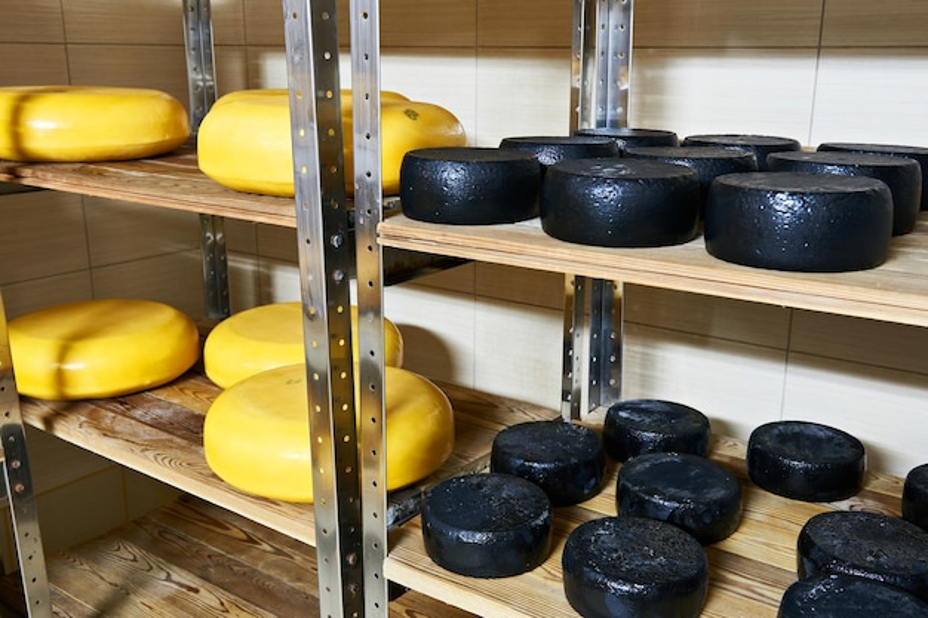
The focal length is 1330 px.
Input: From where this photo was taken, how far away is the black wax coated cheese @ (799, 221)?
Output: Somewhere near 1.26 m.
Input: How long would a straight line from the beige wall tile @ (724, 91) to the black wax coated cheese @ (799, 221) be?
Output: ~0.68 m
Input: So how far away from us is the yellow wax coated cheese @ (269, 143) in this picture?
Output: It's 1.65 m away.
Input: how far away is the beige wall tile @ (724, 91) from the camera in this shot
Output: Around 1.90 m.
